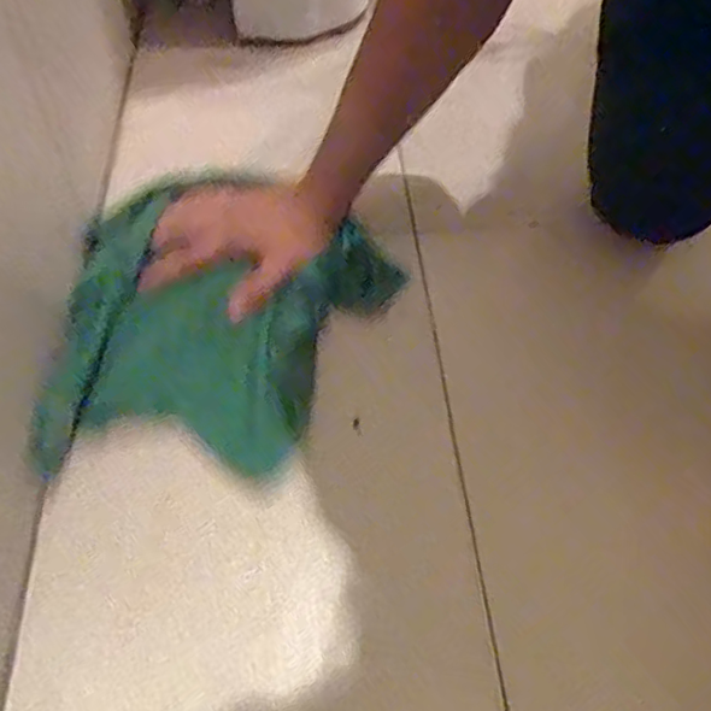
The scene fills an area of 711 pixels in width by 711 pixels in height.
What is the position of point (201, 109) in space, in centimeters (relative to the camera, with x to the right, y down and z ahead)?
(-17.2, -27.6, 77.5)

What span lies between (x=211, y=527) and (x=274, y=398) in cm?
11.2

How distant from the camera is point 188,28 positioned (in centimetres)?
91.1

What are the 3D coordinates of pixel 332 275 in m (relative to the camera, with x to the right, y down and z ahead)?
(-0.021, -0.070, 0.609)

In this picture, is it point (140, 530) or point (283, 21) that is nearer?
point (140, 530)

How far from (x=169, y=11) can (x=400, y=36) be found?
474mm

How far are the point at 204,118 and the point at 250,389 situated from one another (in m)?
0.382

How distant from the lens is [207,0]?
0.912 m

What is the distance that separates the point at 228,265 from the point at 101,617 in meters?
0.300

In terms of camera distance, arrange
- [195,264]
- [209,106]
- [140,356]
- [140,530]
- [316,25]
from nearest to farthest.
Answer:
[140,530] → [140,356] → [195,264] → [209,106] → [316,25]

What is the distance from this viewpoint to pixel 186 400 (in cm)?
53.6

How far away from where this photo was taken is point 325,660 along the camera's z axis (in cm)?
43.9

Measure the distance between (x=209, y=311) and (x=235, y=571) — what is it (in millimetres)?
217

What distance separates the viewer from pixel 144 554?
0.470 m

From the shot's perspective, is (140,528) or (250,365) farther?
(250,365)

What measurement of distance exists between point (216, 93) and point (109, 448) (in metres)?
0.464

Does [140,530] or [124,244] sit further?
[124,244]

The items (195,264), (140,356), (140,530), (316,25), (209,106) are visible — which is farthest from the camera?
(316,25)

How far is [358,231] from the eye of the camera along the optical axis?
24.80 inches

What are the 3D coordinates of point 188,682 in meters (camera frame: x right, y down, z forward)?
(-0.102, 0.201, 0.425)

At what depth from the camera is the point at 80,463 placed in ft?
1.619

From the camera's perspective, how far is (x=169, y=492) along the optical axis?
49.7 centimetres

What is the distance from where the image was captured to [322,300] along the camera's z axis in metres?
0.596
